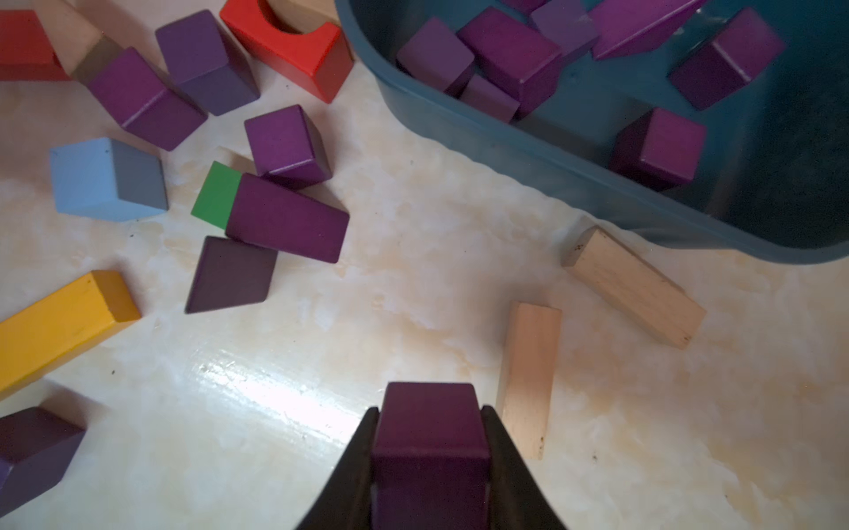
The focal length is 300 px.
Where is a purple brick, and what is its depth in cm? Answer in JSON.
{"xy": [431, 448], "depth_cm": 6.8}
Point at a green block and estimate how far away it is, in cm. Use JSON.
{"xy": [213, 205], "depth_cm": 15.9}
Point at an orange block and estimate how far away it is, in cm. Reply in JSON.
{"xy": [311, 58], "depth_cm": 15.3}
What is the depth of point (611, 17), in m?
0.172
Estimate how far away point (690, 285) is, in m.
0.180
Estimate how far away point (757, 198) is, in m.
0.167
